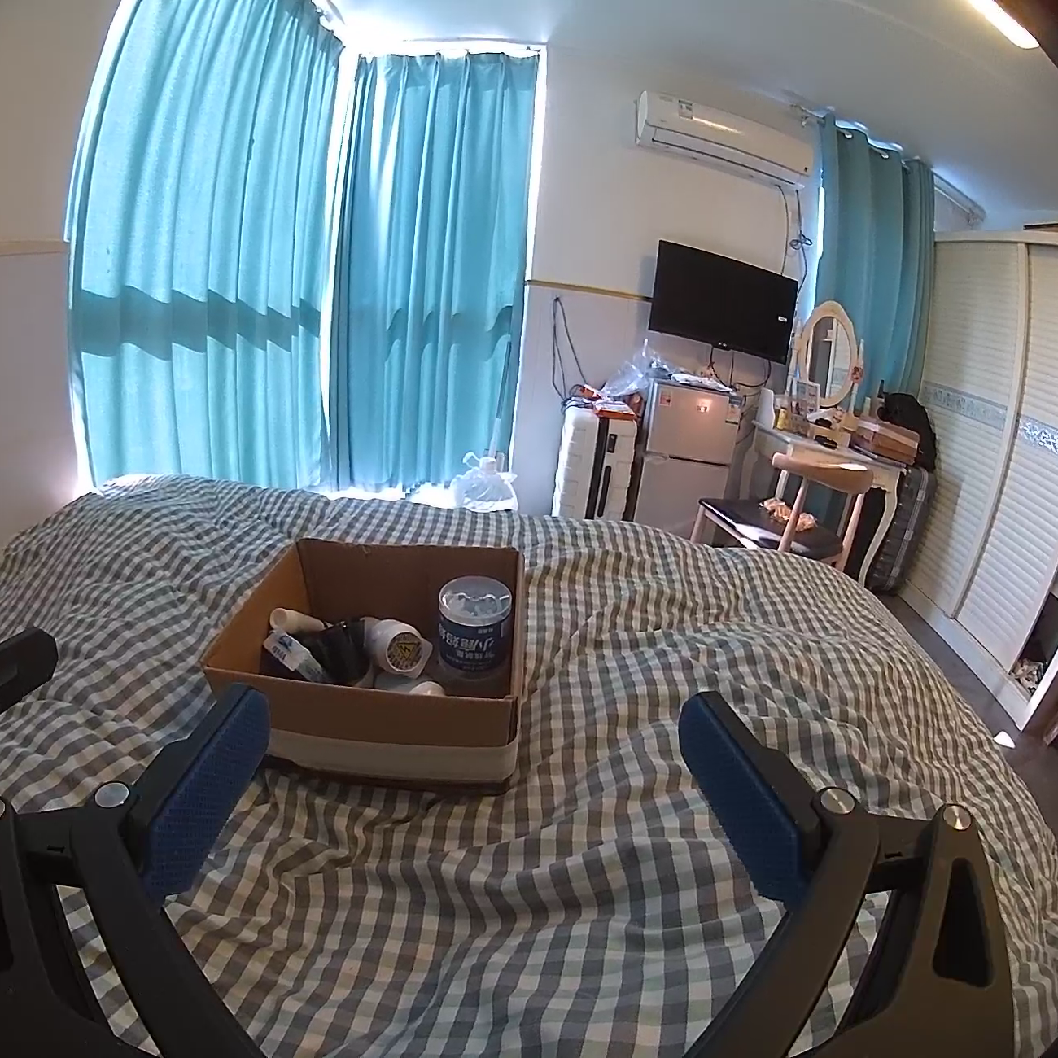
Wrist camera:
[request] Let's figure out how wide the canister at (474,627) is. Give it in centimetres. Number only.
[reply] 5.8
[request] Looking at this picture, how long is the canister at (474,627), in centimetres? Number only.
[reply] 8.5
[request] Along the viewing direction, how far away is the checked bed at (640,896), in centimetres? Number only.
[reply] 19.7
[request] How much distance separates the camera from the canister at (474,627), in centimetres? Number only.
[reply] 38.7
